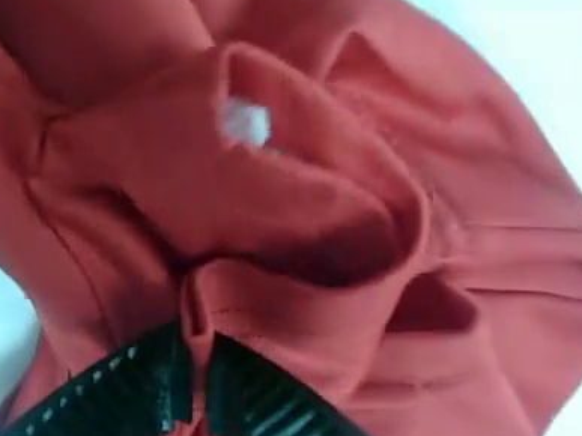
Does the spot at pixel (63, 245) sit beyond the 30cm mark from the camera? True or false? False.
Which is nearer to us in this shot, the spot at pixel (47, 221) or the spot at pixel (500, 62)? The spot at pixel (47, 221).
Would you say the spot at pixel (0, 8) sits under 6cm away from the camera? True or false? False.
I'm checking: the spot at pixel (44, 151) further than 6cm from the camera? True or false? True.
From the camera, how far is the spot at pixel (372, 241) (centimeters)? Roughly 13.4cm.
